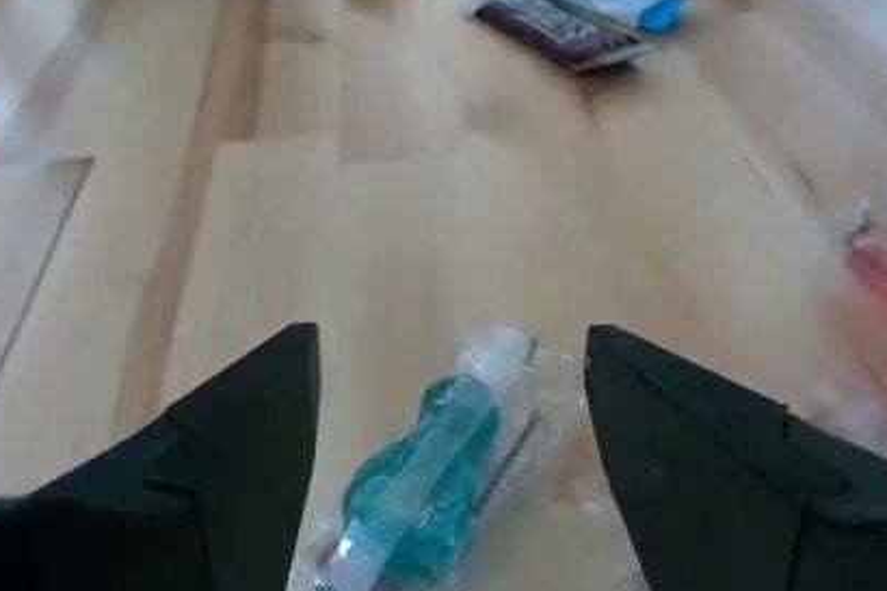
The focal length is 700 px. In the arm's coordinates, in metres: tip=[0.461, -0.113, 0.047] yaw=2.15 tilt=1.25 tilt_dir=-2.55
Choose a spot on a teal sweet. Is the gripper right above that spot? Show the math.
Teal sweet: pixel (459, 410)
Going straight down, the gripper lands at: (456, 500)
Offset right in the image ≈ 0.002 m
Offset up in the image ≈ 0.018 m
Image right, in the arm's axes = (cos(yaw), sin(yaw)) = (cos(2.15), sin(2.15)) = (-0.547, 0.837)
Image up, in the arm's axes = (-sin(yaw), cos(yaw)) = (-0.837, -0.547)
Move = offset right * image right + offset up * image up = 0.002 * (-0.547, 0.837) + 0.018 * (-0.837, -0.547) = (-0.016, -0.008) m
Target = tip + move = (0.461, -0.113) + (-0.016, -0.008) = (0.445, -0.121) m
Length of the move = sqrt((-0.016)^2 + (-0.008)^2) = 0.018 m
Lined up (within 0.02 m)? 0.018 < 0.02, so yes
